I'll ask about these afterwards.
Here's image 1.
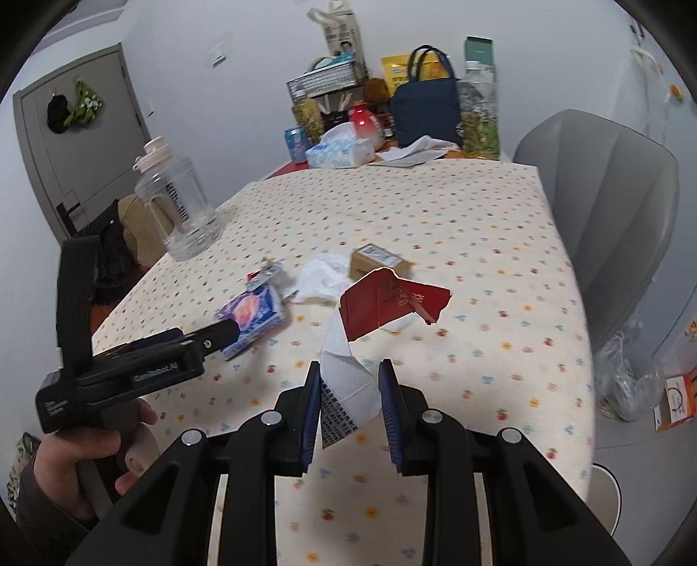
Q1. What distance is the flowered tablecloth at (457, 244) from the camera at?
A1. roughly 27.6 cm

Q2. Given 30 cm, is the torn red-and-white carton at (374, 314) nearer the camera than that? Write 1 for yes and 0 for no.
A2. 1

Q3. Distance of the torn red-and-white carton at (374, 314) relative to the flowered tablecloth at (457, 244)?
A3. roughly 16.9 cm

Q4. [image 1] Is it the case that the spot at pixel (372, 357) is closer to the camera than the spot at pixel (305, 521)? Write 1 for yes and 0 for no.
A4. 0

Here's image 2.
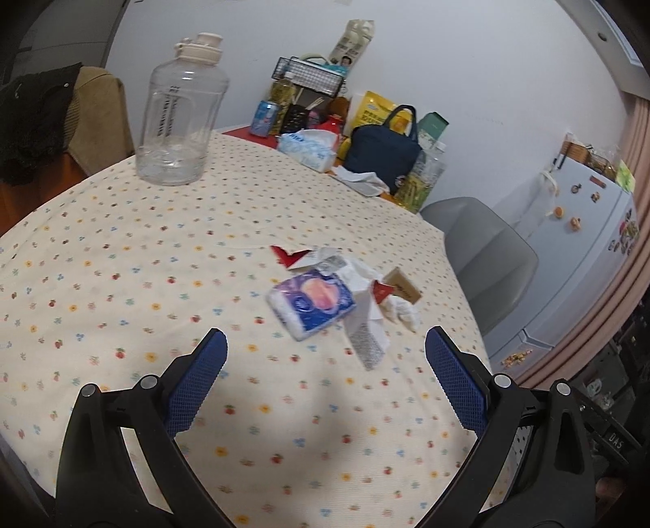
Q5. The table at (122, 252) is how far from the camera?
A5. roughly 18.7 cm

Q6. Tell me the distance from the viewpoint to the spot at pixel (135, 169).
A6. roughly 29.2 cm

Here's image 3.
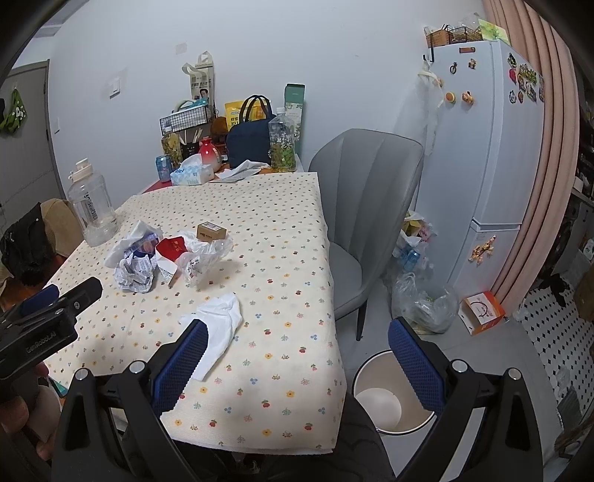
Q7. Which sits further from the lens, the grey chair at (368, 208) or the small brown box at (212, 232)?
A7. the grey chair

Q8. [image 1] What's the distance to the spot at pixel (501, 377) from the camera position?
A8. roughly 16.0 cm

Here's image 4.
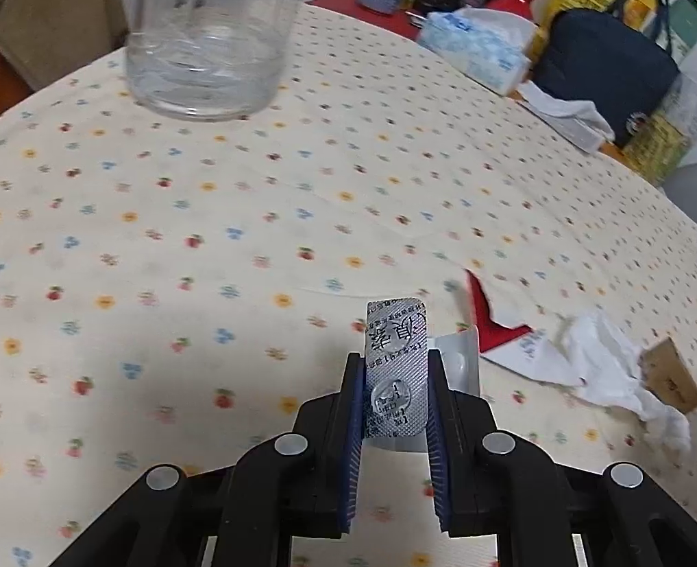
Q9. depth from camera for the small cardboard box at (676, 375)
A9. roughly 19.9 cm

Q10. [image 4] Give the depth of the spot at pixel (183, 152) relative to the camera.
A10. roughly 23.0 cm

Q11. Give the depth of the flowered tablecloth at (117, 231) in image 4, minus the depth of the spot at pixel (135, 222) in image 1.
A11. -35.6 cm

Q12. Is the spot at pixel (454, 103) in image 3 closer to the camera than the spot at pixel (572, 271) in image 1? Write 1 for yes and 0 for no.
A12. 0

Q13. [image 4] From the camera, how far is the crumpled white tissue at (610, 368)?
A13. roughly 20.9 cm

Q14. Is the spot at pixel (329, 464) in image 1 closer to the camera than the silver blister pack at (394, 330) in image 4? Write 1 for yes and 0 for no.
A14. 0

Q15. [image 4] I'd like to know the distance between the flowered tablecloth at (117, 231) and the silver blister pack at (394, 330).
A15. roughly 14.5 cm

